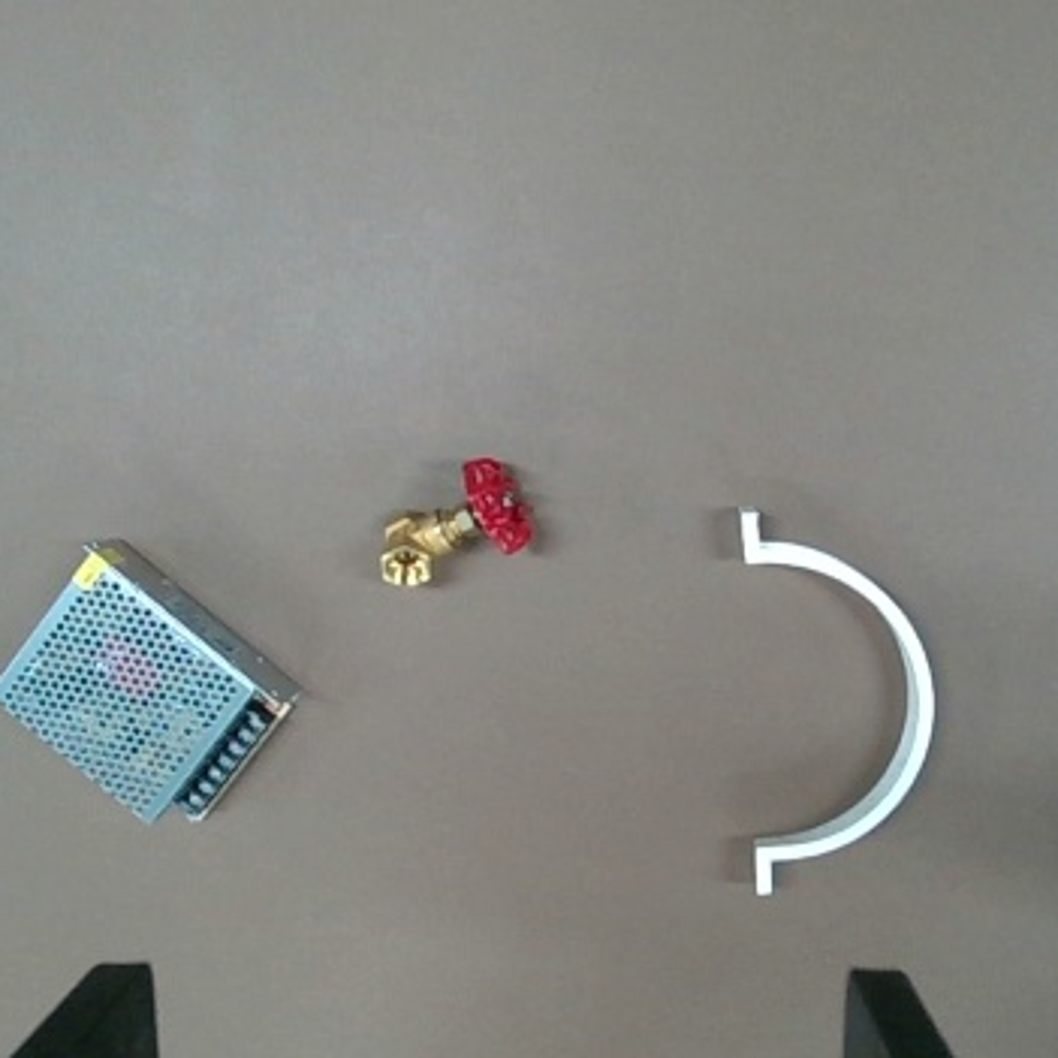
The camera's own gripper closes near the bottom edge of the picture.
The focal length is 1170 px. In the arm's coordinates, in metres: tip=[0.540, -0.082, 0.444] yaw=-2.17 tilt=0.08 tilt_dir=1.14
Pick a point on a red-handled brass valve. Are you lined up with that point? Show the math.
Red-handled brass valve: pixel (420, 541)
Where the gripper would land: (621, 622)
Gap right in the picture: about -0.099 m
Gap up in the picture: about 0.046 m
Picture right, in the arm's axes = (cos(yaw), sin(yaw)) = (cos(-2.17), sin(-2.17)) = (-0.564, -0.826)
Picture up, in the arm's axes = (-sin(yaw), cos(yaw)) = (0.826, -0.564)
Move = gap right * picture right + gap up * picture up = -0.099 * (-0.564, -0.826) + 0.046 * (0.826, -0.564) = (0.094, 0.056) m
Target = tip + move = (0.540, -0.082) + (0.094, 0.056) = (0.634, -0.026) m
Length of the move = sqrt(0.094^2 + 0.056^2) = 0.109 m
Lined up (within 0.02 m)? 0.109 >= 0.02, so no
